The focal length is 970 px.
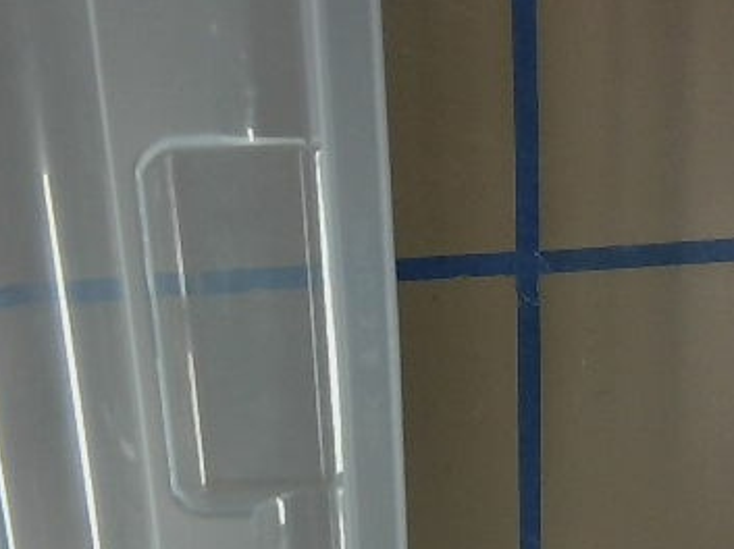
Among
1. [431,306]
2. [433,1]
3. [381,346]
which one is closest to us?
[381,346]

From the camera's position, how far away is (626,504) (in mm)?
434

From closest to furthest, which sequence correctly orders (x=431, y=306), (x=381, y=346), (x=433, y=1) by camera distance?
(x=381, y=346) < (x=433, y=1) < (x=431, y=306)

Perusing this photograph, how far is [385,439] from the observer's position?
254mm

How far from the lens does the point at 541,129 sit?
1.296 feet

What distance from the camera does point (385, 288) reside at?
9.80 inches

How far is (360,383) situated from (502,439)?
18.7cm

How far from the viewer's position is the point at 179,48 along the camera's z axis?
0.35 metres

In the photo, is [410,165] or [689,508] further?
[689,508]

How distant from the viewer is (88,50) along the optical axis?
0.36m

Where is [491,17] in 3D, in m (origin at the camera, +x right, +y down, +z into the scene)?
(0.049, -0.101, 0.385)

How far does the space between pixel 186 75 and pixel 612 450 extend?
242 millimetres

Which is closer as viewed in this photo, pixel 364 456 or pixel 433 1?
pixel 364 456

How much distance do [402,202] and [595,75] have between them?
0.09 m

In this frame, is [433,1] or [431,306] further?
[431,306]

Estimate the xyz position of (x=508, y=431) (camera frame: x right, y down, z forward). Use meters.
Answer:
(0.062, 0.069, 0.423)

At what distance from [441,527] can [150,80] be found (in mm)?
229

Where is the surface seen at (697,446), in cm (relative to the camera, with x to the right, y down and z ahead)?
(14.9, 7.7, 42.9)

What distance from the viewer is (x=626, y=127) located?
0.40 meters

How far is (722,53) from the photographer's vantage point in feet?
1.28

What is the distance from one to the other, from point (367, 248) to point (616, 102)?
0.609 ft

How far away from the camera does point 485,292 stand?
409 millimetres

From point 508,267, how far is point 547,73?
0.08 m
